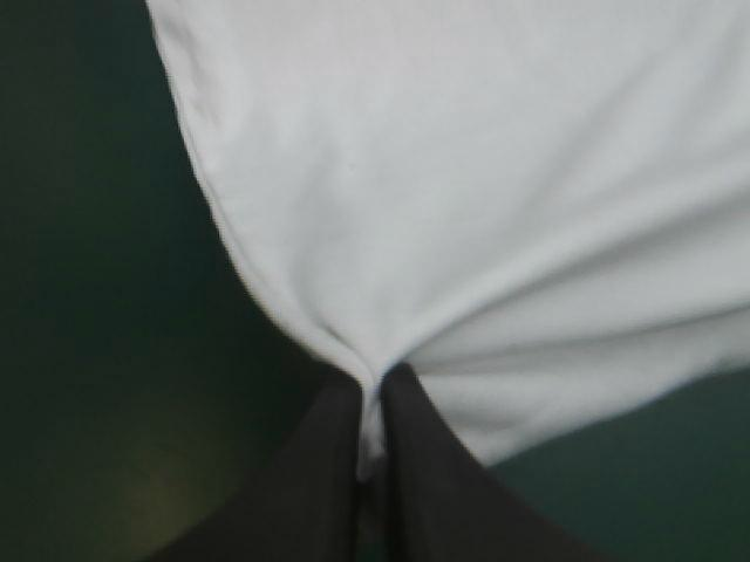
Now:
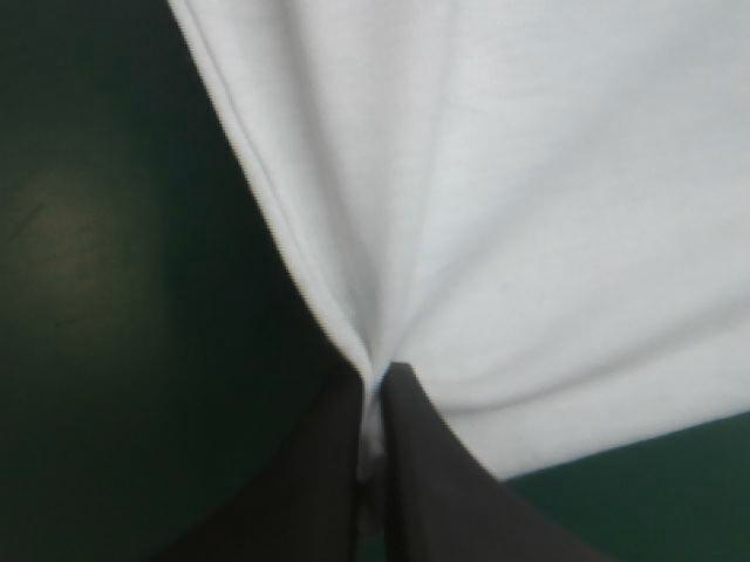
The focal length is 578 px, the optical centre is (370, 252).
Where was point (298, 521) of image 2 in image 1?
on the gripper
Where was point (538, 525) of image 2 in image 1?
on the gripper
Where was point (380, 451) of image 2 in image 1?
on the gripper
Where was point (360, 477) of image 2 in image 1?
on the gripper
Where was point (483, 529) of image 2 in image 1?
on the gripper
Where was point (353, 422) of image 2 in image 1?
on the gripper
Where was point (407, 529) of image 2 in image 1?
on the gripper
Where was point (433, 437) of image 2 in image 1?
on the gripper
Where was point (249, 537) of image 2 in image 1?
on the gripper
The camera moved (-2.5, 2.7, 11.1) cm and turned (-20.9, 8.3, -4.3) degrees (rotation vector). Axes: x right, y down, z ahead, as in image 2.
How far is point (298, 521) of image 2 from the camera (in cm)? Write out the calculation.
In image 1: it moves with the camera, so can't triangulate
Estimated depth ≈ 6.5 cm
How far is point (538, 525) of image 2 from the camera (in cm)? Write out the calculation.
In image 1: it moves with the camera, so can't triangulate
Estimated depth ≈ 6.5 cm
